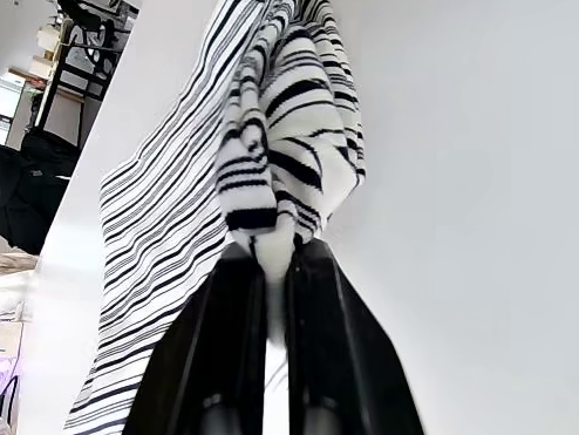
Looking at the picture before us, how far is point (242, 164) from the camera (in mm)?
85

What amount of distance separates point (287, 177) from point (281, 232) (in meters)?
0.026

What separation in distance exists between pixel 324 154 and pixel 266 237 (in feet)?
0.150

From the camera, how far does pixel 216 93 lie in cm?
26.8

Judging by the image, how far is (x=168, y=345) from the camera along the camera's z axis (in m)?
0.062

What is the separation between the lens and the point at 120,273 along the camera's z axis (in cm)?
31.4

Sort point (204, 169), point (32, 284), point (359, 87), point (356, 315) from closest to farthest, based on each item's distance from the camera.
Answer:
point (356, 315) → point (359, 87) → point (204, 169) → point (32, 284)

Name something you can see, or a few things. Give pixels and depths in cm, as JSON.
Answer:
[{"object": "bunched cloth", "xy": [284, 176], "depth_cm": 9.8}]

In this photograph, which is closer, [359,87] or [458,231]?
[458,231]

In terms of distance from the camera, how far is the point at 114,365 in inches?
10.25

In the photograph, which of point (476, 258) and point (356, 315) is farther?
point (476, 258)

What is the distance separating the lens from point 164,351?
62mm

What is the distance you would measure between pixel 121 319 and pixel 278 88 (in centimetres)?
23.9

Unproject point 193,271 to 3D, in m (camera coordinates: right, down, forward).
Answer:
(-0.059, 0.034, 0.219)

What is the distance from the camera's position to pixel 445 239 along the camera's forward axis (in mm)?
118

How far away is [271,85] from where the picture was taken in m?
0.128

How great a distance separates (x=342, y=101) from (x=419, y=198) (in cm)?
5.9

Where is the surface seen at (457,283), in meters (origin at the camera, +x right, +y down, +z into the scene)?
(0.054, 0.021, 0.113)
